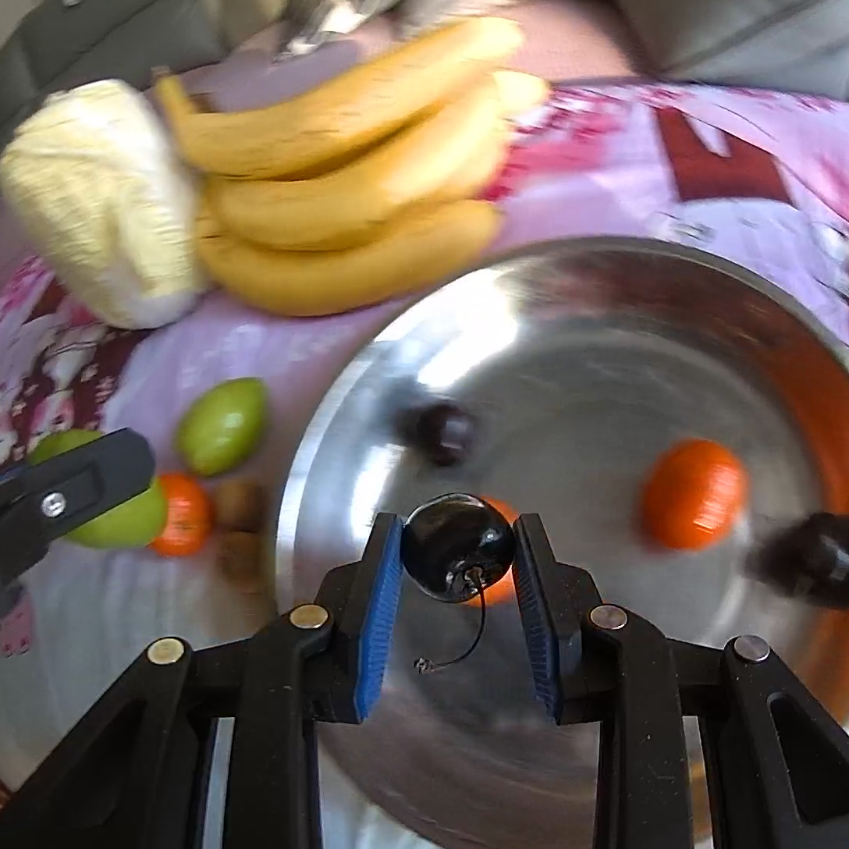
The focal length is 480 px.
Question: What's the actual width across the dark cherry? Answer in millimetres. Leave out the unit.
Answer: 27

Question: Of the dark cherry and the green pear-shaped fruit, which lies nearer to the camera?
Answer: dark cherry

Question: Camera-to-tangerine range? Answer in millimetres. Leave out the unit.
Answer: 183

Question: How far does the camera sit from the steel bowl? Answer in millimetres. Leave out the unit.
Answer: 187

